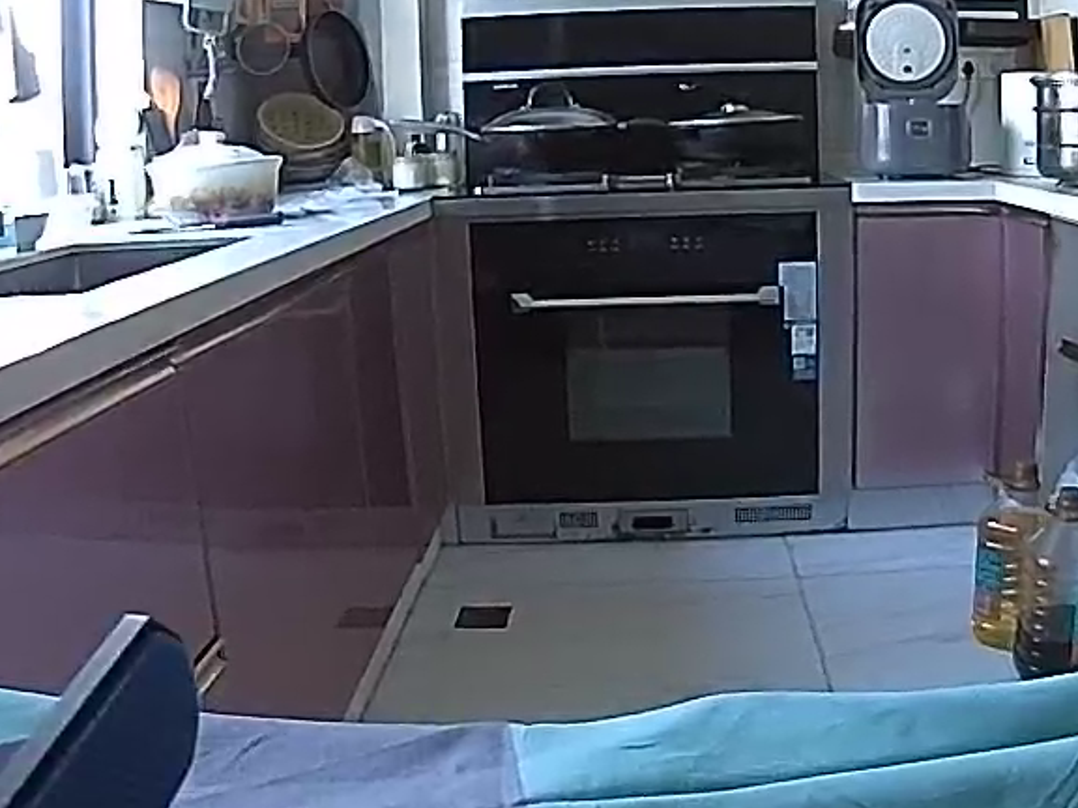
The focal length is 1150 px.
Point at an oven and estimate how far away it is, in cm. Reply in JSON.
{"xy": [659, 348], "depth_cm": 261.9}
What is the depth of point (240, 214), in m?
2.06
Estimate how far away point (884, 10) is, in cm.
285.5
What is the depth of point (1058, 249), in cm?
226.2
